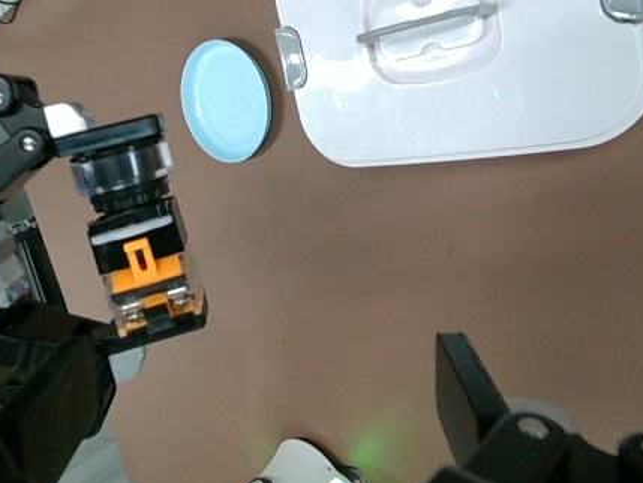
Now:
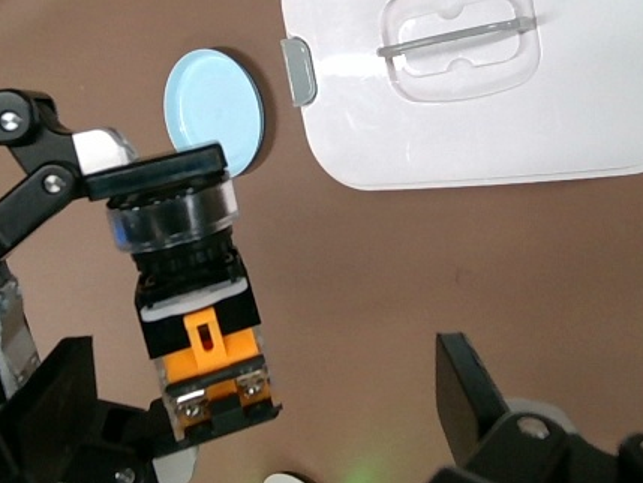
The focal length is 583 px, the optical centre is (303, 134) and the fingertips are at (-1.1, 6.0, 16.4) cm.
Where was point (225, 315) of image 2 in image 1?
[156, 243]
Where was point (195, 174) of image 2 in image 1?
[136, 137]
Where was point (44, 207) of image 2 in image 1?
[21, 161]
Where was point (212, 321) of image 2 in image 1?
[145, 247]
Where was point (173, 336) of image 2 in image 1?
[115, 258]
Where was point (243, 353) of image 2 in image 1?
[170, 273]
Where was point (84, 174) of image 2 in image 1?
[53, 137]
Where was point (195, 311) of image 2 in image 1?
[131, 238]
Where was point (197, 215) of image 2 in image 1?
[137, 166]
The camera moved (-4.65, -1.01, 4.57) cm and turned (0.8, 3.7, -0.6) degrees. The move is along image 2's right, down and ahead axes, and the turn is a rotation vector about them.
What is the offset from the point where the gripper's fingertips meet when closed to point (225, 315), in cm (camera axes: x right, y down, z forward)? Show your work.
Same point in image 1: (156, 243)
Lens distortion: small
Without the rotation = (156, 243) rotated by (-0.8, -3.7, 0.6) degrees = (114, 252)
Disparity in x = 114 − 225 = -111 px
Pixels from centre = 114 − 303 = -189 px
Depth = (focal length × move right − pixels from centre × move ahead) ÷ disparity = (583 × (-4.65) − (-189) × 4.57) ÷ (-111) = (-2710.95 − (-863.73)) ÷ (-111) = -1847.22 ÷ (-111) = 16.6 cm
Right of the camera = (x − centre x) × depth ÷ focal length = (225 − 303) × 16.6 ÷ 583 = -2.2 cm
Down from the camera = (y − centre y) × depth ÷ focal length = (315 − 134) × 16.6 ÷ 583 = 5.2 cm
Offset = (right, down, depth) − fingertips = (-2.2, 5.2, 16.6) − (-1.1, 6.0, 16.4) = (-1.1, -0.8, 0.2) cm
Between the fingers? yes
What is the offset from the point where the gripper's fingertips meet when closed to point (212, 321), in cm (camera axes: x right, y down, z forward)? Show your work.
Same point in image 1: (145, 247)
Lens distortion: small
Without the rotation = (145, 247) rotated by (-0.8, -3.7, 0.6) degrees = (102, 256)
Disparity in x = 102 − 212 = -110 px
Pixels from centre = 102 − 303 = -201 px
Depth = (focal length × move right − pixels from centre × move ahead) ÷ disparity = (583 × (-4.65) − (-201) × 4.57) ÷ (-110) = (-2710.95 − (-918.57)) ÷ (-110) = -1792.38 ÷ (-110) = 16.3 cm
Right of the camera = (x − centre x) × depth ÷ focal length = (212 − 303) × 16.3 ÷ 583 = -2.5 cm
Down from the camera = (y − centre y) × depth ÷ focal length = (321 − 134) × 16.3 ÷ 583 = 5.2 cm
Offset = (right, down, depth) − fingertips = (-2.5, 5.2, 16.3) − (-1.1, 6.0, 16.4) = (-1.4, -0.8, -0.1) cm
Between the fingers? yes
